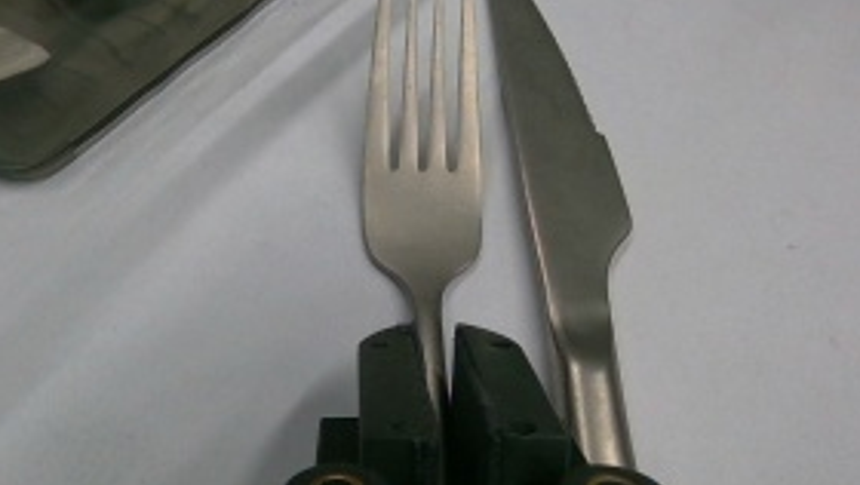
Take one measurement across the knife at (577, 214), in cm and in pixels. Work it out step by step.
Real size ≈ 2.0 cm
Edges: (533, 224), (627, 205)
Size in pixels = √((627 − 533)² + (224 − 205)²) = 96 px
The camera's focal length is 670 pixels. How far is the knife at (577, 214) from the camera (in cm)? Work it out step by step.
Depth = focal length × real size / size in pixels = 670 × 2.0 / 96 = 14.0 cm
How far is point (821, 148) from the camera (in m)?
0.15
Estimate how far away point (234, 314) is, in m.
0.12
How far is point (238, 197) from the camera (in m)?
0.14
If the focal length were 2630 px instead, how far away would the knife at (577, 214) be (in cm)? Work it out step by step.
Depth = focal length × real size / size in pixels = 2630 × 2.0 / 96 = 54.8 cm
